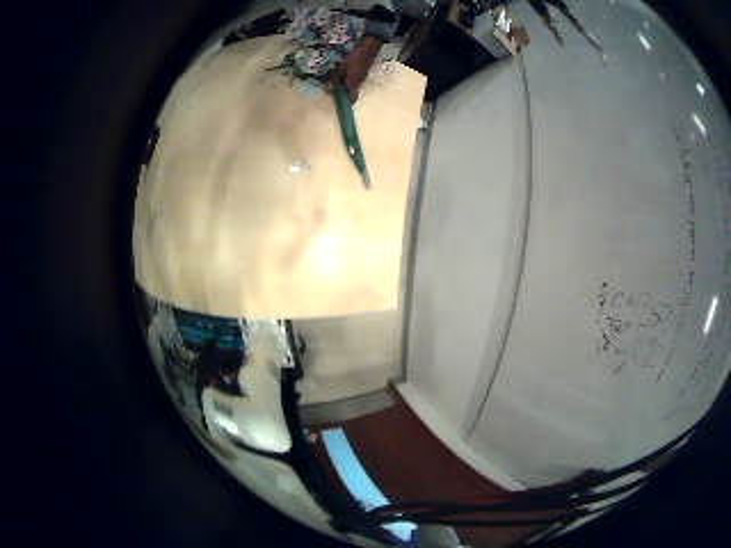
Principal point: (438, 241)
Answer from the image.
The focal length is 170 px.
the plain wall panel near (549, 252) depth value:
22.1 inches.
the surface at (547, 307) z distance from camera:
21.4 inches.
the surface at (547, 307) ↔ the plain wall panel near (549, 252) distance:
8.1 inches.
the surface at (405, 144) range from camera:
17.0 inches.
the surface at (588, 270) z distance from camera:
17.5 inches.
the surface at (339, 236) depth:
14.2 inches.
